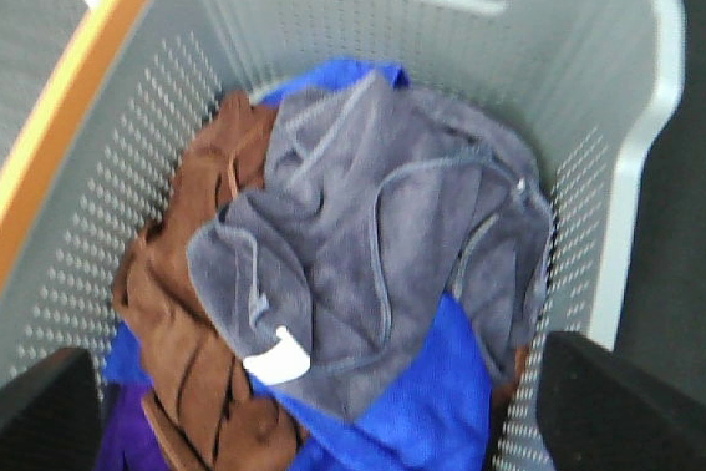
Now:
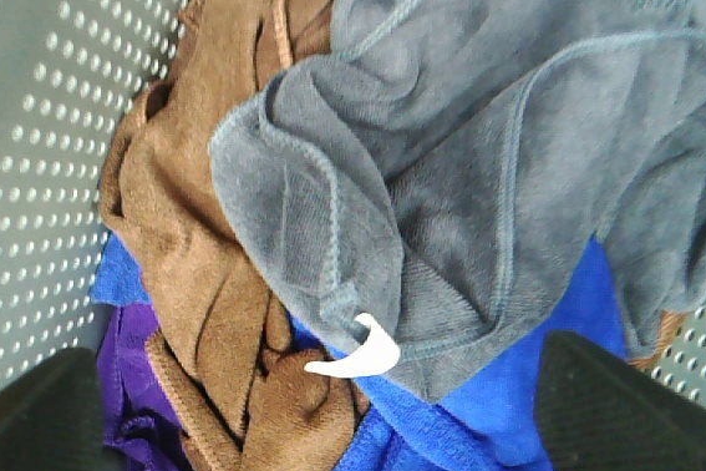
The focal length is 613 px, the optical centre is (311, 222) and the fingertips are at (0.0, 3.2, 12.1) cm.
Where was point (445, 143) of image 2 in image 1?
[340, 239]
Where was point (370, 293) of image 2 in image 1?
[286, 316]
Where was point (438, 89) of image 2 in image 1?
[333, 208]
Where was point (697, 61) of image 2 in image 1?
[493, 179]
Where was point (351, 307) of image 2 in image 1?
[272, 322]
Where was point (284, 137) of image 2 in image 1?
[229, 231]
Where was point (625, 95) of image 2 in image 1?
[437, 196]
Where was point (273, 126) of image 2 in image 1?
[223, 226]
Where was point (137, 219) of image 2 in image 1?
[138, 305]
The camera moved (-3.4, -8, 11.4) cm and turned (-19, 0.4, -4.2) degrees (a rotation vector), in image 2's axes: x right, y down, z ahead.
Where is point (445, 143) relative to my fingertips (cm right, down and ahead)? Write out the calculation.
Same point in image 1: (340, 239)
Lens distortion: small
With the camera's turn undone = (340, 239) rotated by (19, -0.4, 4.2) degrees = (343, 32)
Shift in y = 32 - 143 = -111 px
Pixels from centre = 32 - 222 = -190 px
Depth = (focal length × move down - pixels from centre × move ahead) / shift = (613 × (-8) - (-190) × 11.4) / (-111) = (-4904 - (-2166)) / (-111) = -2738 / (-111) = 24.7 cm
Right of the camera = (x - centre x) × depth / focal length = (445 - 311) × 24.7 / 613 = 5.4 cm
Down from the camera = (y - centre y) × depth / focal length = (143 - 222) × 24.7 / 613 = -3.2 cm
Offset = (right, down, depth) - fingertips = (5.4, -3.2, 24.7) - (0.0, 3.2, 12.1) = (5.4, -6.4, 12.6) cm
Would the fingertips close on that exact spot? no
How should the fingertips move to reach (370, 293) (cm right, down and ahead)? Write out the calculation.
Same point in image 1: (286, 316)
Lens distortion: small
With the camera's turn undone = (286, 316) rotated by (19, -0.4, 4.2) degrees = (282, 109)
Shift in y = 109 - 293 = -184 px
Pixels from centre = 109 - 222 = -113 px
Depth = (focal length × move down - pixels from centre × move ahead) / shift = (613 × (-8) - (-113) × 11.4) / (-184) = (-4904 - (-1288.2)) / (-184) = -3615.8 / (-184) = 19.7 cm
Right of the camera = (x - centre x) × depth / focal length = (370 - 311) × 19.7 / 613 = 1.9 cm
Down from the camera = (y - centre y) × depth / focal length = (293 - 222) × 19.7 / 613 = 2.3 cm
Offset = (right, down, depth) - fingertips = (1.9, 2.3, 19.7) - (0.0, 3.2, 12.1) = (1.9, -0.9, 7.6) cm
Would the fingertips close on that exact spot? no
